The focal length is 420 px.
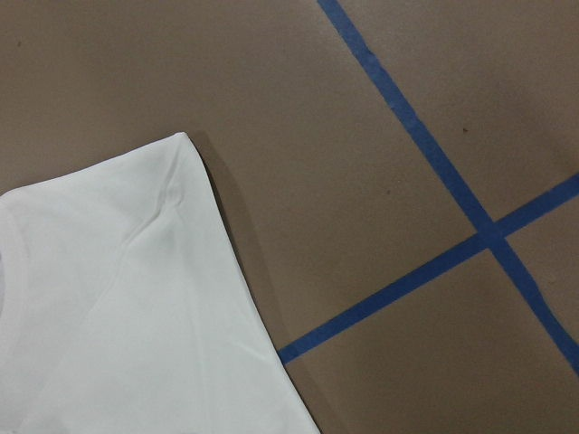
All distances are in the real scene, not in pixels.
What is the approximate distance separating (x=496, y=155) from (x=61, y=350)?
1.133ft

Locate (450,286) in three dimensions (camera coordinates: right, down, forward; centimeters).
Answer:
(9.3, 4.1, 24.3)

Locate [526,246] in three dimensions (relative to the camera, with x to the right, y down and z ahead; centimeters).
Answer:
(13.0, 1.7, 23.0)

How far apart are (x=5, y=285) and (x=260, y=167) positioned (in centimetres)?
25.0

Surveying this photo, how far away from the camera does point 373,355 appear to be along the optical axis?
0.846 feet

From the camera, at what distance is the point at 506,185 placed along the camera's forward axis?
0.764 ft

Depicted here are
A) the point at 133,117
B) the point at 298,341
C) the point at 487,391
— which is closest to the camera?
the point at 487,391

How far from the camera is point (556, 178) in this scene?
0.738ft

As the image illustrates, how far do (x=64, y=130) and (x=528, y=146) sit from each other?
1.076ft

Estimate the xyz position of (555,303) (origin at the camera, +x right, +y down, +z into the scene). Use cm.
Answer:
(14.4, 4.8, 22.6)

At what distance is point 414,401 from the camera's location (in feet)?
0.822

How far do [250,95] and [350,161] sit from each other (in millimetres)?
82

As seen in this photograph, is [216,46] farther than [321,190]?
Yes

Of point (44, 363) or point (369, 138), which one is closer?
point (369, 138)

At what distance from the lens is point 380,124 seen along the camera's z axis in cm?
25.4

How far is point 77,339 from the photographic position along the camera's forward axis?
0.328 meters

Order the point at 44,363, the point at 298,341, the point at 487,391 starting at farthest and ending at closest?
the point at 44,363
the point at 298,341
the point at 487,391

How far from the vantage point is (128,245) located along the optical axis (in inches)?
12.22

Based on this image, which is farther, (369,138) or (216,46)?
(216,46)

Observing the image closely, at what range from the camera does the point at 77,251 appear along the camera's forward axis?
1.073 ft

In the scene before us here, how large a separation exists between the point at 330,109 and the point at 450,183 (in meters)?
0.085

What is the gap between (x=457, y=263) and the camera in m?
0.242

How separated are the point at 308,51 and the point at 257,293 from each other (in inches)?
6.35
